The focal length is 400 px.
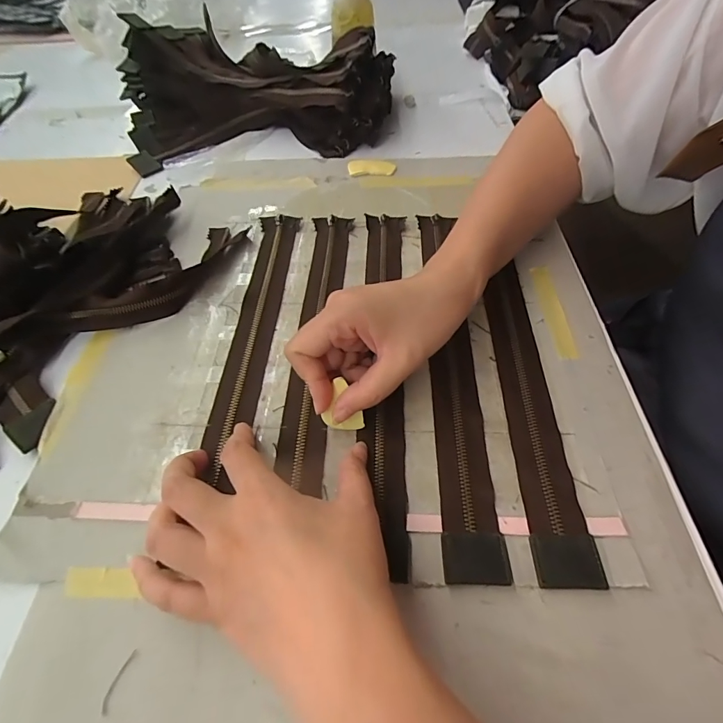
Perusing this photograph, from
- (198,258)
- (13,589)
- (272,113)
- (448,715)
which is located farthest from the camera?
(272,113)

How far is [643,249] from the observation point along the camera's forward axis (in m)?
0.70

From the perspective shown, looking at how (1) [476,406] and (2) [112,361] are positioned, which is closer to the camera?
(1) [476,406]

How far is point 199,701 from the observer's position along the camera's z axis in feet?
0.64

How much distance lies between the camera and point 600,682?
191mm

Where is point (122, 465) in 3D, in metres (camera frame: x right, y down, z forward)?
(-0.159, 0.069, 0.265)

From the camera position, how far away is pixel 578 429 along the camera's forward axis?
26.4cm

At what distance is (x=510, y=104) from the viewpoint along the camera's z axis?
531 millimetres

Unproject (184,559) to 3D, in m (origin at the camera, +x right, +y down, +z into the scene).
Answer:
(-0.088, 0.099, 0.199)

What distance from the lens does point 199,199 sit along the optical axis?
17.07 inches

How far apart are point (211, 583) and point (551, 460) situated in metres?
0.21

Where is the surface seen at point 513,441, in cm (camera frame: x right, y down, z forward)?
(10.0, 5.3, 26.5)

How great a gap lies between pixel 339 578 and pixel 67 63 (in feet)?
3.11

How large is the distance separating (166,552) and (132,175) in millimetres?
440

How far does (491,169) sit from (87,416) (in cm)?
36.5

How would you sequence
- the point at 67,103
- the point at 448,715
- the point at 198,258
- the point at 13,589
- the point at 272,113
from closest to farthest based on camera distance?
the point at 448,715, the point at 13,589, the point at 198,258, the point at 272,113, the point at 67,103

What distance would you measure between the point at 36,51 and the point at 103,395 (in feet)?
2.64

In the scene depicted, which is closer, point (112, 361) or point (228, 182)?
point (112, 361)

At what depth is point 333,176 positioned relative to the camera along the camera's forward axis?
1.477 feet

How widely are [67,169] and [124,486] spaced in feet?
1.45

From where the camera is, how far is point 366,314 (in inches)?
9.30

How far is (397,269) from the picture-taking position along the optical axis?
1.196 ft

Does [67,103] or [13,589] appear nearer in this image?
[13,589]
